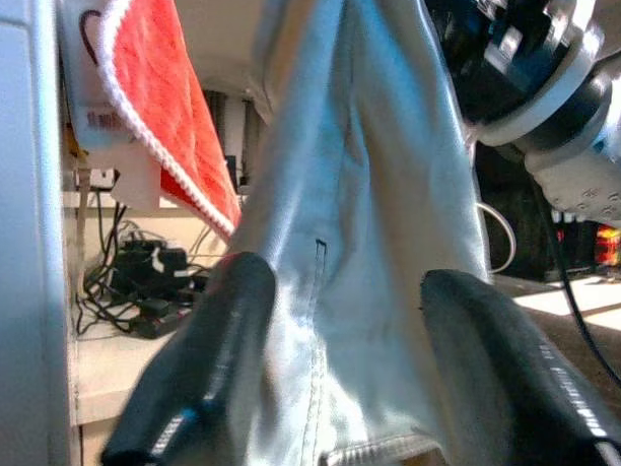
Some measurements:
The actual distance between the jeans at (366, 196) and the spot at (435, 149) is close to 32mm.
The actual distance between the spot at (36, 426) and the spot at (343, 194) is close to 251mm.
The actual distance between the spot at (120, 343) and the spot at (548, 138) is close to 678mm.
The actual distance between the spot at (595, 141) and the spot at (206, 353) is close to 214mm.
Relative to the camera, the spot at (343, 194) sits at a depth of 164mm.
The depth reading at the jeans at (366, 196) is 166mm.
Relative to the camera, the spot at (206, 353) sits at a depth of 65mm.
